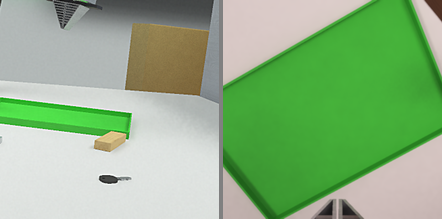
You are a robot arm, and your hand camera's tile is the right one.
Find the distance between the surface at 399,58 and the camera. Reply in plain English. Around 9.9 in.
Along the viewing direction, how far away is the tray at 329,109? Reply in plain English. Roughly 10.4 in from the viewpoint.
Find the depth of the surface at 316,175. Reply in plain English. 11.3 in, roughly.
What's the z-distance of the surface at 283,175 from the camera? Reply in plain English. Around 11.2 in.
